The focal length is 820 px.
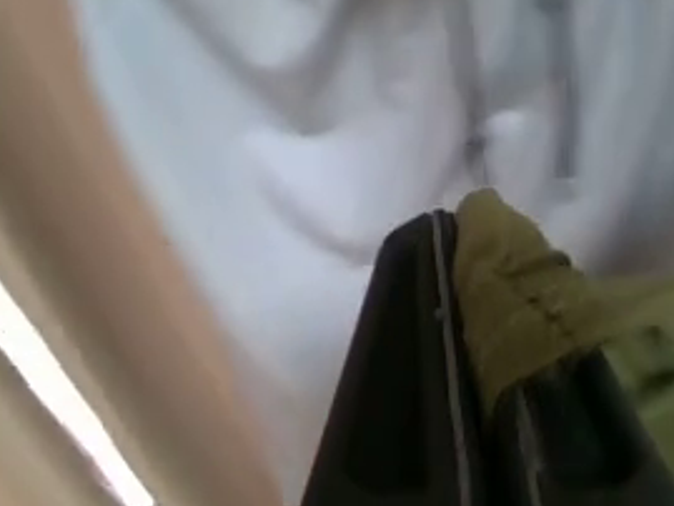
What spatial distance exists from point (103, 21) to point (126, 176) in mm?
122

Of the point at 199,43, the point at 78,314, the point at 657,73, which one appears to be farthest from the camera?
the point at 78,314

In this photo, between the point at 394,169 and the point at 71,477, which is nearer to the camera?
the point at 394,169

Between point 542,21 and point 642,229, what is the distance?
0.442ft

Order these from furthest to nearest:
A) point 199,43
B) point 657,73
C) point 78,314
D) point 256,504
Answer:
point 256,504 > point 78,314 > point 199,43 > point 657,73

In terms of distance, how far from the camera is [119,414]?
688mm

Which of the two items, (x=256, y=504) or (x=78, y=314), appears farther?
(x=256, y=504)

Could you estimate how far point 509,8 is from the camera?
14.28 inches

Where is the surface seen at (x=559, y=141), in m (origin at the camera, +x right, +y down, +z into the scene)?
(0.109, -0.055, 0.398)

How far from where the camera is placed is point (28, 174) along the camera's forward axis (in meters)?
0.564

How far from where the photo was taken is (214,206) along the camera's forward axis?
0.552 m

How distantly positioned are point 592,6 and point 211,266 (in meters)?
0.312

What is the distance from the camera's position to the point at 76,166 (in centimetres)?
58.1

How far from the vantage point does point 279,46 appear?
18.00 inches

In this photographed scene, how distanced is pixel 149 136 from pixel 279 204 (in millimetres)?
93

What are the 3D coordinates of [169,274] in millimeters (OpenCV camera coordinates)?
(-128, 16, 641)

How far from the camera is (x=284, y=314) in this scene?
0.573 metres

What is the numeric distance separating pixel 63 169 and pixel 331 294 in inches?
7.96

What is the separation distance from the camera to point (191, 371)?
71.0cm

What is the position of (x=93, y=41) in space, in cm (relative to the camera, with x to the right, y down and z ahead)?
(-14.3, -12.5, 49.9)

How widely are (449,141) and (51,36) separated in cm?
27.2

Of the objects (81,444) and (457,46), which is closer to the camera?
(457,46)

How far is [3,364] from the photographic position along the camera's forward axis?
2.079ft
